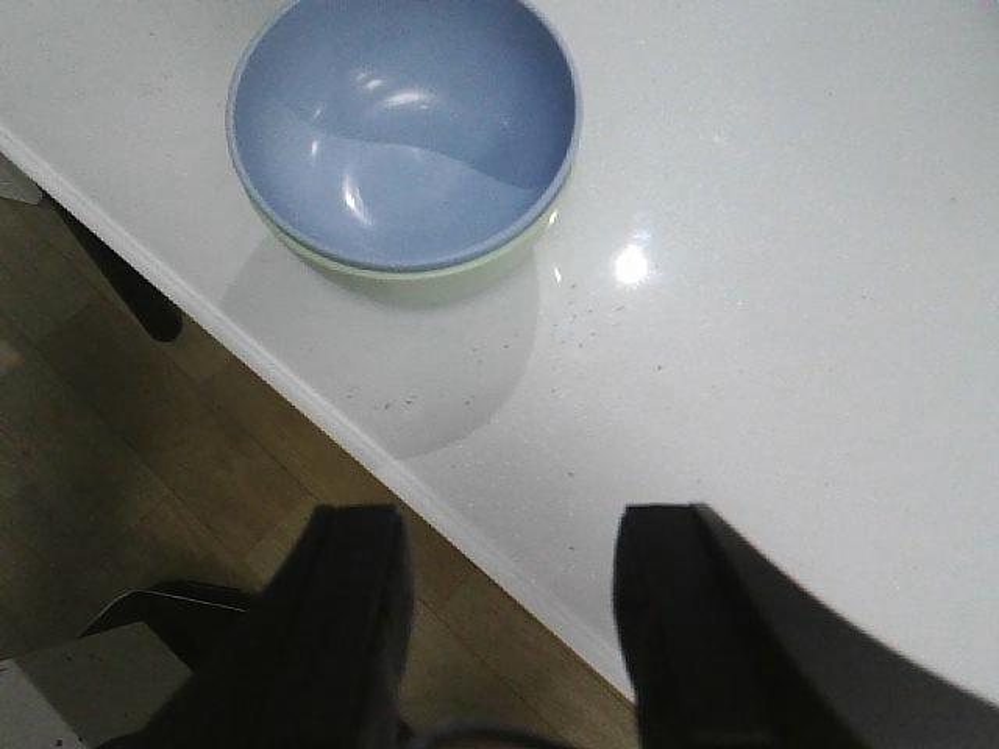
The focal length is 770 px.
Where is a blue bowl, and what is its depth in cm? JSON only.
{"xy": [403, 131], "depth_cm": 36.4}
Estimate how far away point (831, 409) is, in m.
0.324
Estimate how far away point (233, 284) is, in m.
0.350
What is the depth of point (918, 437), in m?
0.319
